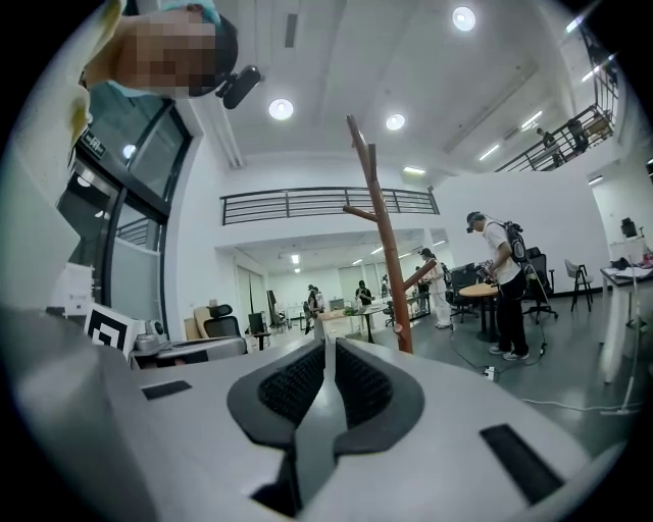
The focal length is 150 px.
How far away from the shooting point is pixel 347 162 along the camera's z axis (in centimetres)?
469.5

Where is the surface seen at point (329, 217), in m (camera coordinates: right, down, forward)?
(-0.054, -1.172, 3.817)

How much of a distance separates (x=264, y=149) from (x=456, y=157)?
8.67 m

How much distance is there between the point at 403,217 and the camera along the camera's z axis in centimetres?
436.1

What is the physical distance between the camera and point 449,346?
1952mm

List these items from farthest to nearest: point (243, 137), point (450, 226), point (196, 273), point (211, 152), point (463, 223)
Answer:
point (450, 226)
point (463, 223)
point (243, 137)
point (211, 152)
point (196, 273)

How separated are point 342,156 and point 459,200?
13.423 feet

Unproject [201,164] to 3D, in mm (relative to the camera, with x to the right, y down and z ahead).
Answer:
(-2720, -2087, 2342)

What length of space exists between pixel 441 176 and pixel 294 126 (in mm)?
7356

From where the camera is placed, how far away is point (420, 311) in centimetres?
433.2

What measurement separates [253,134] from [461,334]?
6.97 metres

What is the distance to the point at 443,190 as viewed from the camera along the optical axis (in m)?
4.46

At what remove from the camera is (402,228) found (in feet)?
13.89

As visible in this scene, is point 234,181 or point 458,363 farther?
point 234,181

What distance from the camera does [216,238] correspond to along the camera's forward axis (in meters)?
3.12

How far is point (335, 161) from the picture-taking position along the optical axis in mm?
4588

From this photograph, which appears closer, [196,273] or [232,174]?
[196,273]

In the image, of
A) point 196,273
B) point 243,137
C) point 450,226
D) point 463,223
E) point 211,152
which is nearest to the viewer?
point 196,273

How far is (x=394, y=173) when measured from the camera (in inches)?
205.93

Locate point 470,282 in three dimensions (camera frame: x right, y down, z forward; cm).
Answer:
(339.7, 46.2, 299.8)

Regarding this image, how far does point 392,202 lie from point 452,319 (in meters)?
3.79

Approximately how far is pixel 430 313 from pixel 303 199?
4.96 metres

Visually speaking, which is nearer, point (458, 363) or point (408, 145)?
point (458, 363)
